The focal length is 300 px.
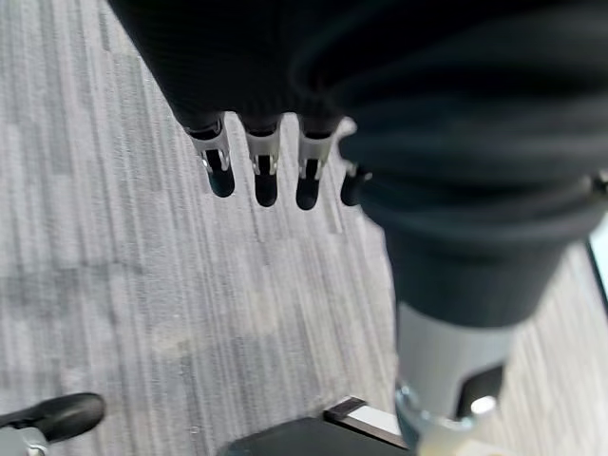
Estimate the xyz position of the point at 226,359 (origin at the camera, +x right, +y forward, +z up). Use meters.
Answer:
(-0.161, 0.572, -0.220)

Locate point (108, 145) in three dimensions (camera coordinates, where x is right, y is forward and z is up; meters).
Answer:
(-0.366, 0.541, 0.182)

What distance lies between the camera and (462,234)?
0.061 m

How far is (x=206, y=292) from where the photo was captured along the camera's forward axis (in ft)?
1.889

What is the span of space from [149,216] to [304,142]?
0.485 metres

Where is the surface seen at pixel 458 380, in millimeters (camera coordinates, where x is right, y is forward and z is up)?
(61, 122, -56)

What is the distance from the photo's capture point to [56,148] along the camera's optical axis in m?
0.506

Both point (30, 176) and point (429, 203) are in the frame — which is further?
point (30, 176)

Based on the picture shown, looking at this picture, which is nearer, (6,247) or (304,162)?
(304,162)

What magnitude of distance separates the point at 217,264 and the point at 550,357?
1235 millimetres

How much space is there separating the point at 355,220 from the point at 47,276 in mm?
633

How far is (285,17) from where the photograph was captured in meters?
0.061

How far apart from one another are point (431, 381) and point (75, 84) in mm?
719

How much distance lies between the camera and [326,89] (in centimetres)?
6.6

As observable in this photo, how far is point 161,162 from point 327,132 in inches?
20.83

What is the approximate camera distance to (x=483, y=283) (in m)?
0.068

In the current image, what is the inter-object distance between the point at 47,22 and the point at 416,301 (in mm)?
803

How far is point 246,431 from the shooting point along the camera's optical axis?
56.9 cm

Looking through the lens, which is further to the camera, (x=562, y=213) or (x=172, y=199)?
(x=172, y=199)

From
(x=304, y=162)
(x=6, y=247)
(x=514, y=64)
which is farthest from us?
(x=6, y=247)

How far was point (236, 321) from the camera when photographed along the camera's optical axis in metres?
0.594

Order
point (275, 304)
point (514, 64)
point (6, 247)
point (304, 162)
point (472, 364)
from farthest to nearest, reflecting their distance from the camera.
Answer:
point (275, 304), point (6, 247), point (304, 162), point (472, 364), point (514, 64)

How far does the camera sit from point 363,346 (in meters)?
0.737
